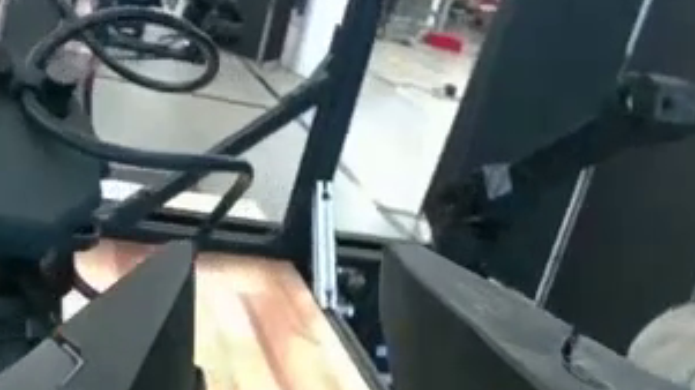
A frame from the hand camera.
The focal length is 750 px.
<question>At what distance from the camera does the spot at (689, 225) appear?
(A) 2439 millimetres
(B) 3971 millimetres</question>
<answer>A</answer>
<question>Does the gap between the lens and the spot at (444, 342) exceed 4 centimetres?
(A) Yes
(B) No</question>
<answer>A</answer>
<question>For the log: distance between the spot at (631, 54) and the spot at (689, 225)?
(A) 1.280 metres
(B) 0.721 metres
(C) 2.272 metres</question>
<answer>B</answer>
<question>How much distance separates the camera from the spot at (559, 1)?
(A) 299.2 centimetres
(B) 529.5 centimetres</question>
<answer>A</answer>
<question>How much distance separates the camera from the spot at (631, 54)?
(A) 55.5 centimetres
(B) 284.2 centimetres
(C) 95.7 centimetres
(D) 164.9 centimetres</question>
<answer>B</answer>
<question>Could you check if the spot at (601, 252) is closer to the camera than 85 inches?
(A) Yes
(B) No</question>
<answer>B</answer>
